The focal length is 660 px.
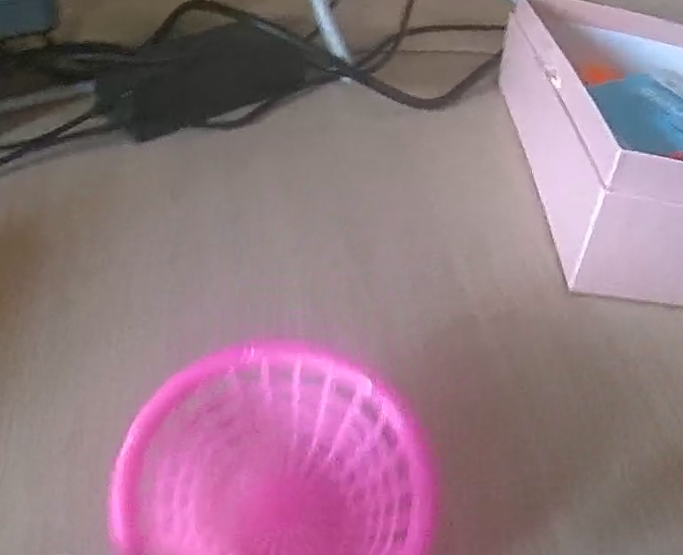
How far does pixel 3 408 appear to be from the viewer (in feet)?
0.685

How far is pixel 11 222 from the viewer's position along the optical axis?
0.947 feet

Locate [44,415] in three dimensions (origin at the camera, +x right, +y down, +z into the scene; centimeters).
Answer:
(-10.2, 4.5, 20.8)

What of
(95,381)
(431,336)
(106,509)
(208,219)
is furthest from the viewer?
(208,219)

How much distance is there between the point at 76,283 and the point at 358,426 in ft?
0.493

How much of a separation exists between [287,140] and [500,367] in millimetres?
171

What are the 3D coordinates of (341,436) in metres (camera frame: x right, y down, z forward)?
(0.000, 0.040, 0.167)

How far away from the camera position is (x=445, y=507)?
0.190 metres

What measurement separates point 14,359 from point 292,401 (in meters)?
0.123

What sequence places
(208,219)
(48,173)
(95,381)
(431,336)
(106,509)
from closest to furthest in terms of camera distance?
(106,509), (95,381), (431,336), (208,219), (48,173)

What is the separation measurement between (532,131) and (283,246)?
0.482 feet

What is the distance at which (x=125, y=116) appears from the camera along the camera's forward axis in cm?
33.4

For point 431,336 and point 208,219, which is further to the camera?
point 208,219

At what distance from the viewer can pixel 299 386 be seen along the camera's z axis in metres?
0.170

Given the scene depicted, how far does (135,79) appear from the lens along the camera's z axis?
1.082 feet

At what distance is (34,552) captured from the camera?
0.170 m

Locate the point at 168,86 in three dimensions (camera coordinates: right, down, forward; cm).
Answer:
(-8.9, -10.4, 33.7)

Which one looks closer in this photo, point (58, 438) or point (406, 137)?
point (58, 438)

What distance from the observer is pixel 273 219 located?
29.1 cm

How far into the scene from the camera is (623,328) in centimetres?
25.3

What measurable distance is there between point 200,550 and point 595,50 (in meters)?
0.370

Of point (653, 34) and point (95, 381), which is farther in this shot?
point (653, 34)

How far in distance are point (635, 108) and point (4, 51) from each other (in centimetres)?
36.9
